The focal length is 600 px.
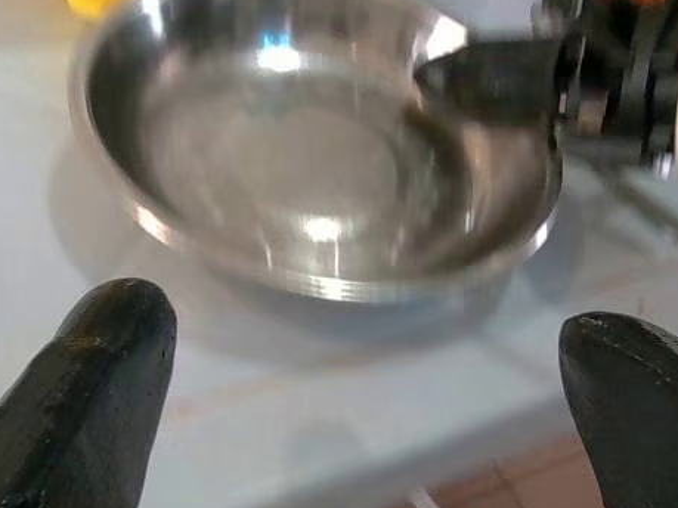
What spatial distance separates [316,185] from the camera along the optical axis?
233 mm

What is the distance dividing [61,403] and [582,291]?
0.593 feet

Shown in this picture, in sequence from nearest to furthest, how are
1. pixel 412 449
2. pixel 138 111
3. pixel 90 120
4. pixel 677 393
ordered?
pixel 677 393, pixel 412 449, pixel 90 120, pixel 138 111

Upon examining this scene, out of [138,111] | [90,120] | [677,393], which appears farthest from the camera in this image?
[138,111]

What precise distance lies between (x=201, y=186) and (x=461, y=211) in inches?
3.85

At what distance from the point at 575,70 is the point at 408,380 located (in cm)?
11.4

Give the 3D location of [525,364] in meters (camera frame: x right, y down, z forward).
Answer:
(0.058, 0.035, 0.188)

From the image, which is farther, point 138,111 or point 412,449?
point 138,111

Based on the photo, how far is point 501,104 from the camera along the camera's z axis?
227 millimetres

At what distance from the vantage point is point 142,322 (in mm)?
83

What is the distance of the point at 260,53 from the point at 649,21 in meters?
0.15

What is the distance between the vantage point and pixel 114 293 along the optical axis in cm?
8.6

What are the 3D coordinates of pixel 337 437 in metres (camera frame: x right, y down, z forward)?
(-0.001, 0.049, 0.159)

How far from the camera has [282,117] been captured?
0.25 metres

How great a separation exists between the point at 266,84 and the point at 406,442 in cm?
16.7

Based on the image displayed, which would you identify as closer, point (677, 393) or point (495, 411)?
point (677, 393)

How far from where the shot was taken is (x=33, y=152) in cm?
21.3

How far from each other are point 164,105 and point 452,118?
120 mm

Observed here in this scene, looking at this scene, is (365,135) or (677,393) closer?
(677,393)

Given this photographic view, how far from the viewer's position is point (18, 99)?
9.25 inches

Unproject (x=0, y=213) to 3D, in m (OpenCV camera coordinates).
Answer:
(-0.108, -0.013, 0.190)

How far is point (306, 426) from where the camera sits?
0.16 m

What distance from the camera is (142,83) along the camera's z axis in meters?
0.24
